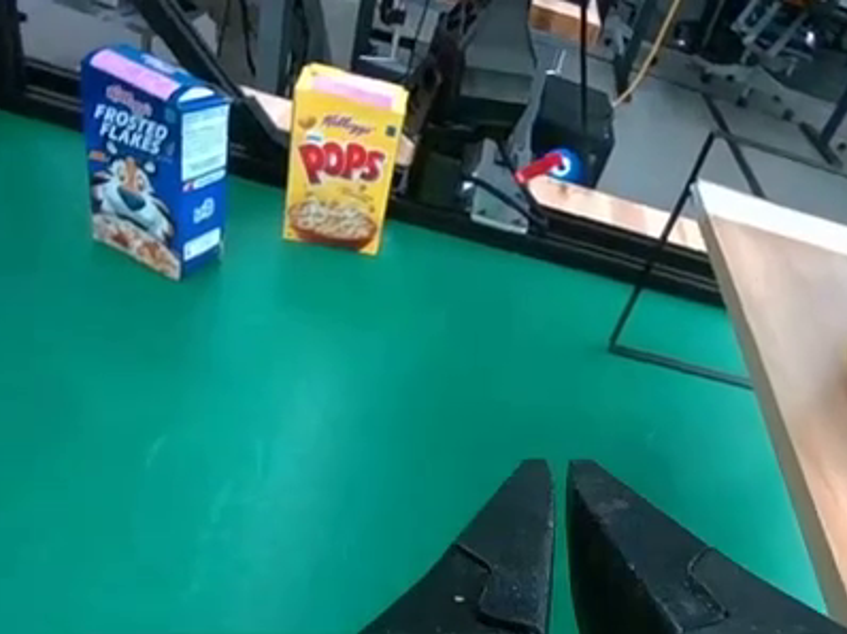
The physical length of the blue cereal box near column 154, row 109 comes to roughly 130 millimeters.
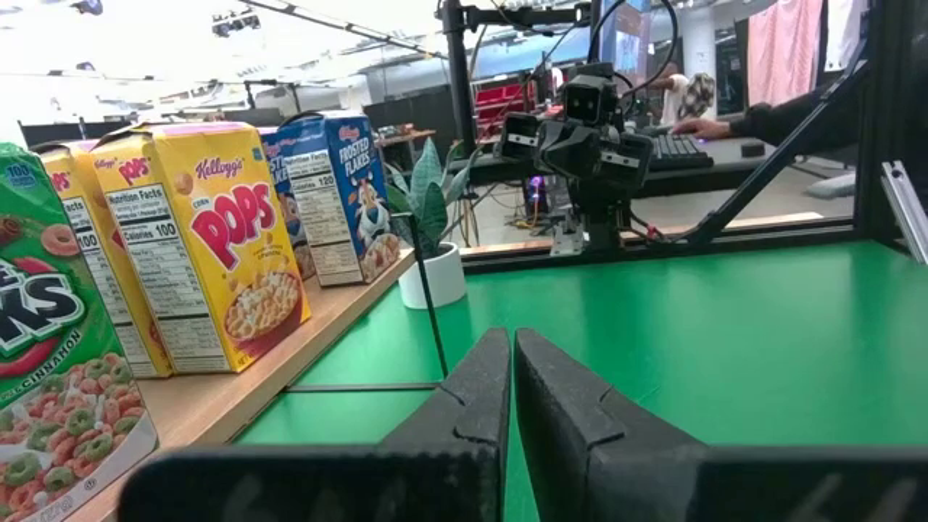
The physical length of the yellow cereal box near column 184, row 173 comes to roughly 123 millimeters.
